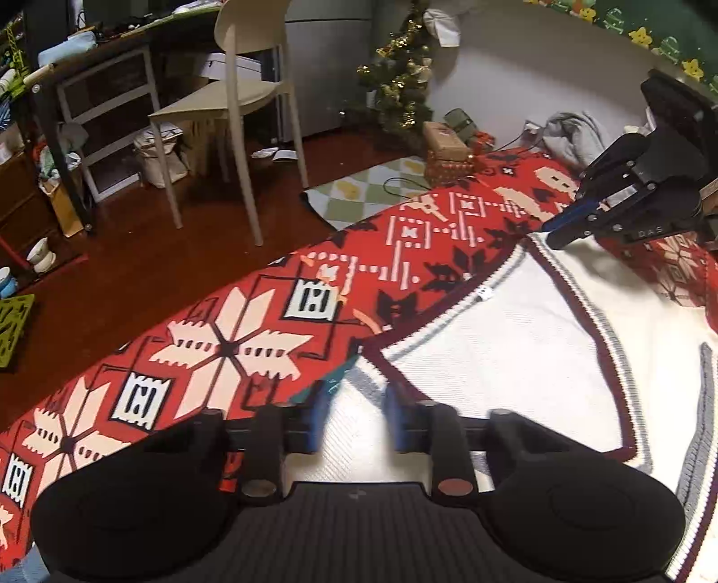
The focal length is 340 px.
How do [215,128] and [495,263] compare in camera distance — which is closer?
[495,263]

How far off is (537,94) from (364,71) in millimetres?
756

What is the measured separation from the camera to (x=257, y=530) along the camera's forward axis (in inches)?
1.86

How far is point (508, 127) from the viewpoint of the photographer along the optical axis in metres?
1.101

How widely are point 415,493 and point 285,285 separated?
182mm

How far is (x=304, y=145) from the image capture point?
141.6 centimetres

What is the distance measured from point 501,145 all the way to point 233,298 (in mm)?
1359

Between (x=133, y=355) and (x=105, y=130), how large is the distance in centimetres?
154.7

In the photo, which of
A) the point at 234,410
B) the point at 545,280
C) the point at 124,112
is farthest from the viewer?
the point at 124,112

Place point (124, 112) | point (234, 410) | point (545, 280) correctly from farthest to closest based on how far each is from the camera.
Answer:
point (124, 112)
point (545, 280)
point (234, 410)

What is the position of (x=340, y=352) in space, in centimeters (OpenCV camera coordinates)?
(-1.0, 2.3, 19.3)

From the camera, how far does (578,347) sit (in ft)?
0.619

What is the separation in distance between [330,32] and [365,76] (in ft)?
0.901

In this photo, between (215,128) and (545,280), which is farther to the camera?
(215,128)

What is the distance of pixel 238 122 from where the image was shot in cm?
68.2

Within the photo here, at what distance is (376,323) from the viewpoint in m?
0.207

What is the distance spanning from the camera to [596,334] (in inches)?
7.66

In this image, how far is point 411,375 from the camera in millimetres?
176

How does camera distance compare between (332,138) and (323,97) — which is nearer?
(323,97)

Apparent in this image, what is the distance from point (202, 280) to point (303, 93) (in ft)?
3.177

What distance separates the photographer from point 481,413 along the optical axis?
0.532 feet

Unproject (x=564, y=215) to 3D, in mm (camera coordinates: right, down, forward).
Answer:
(175, -83, 237)

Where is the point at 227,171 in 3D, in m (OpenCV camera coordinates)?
(-0.540, -0.585, 1.220)
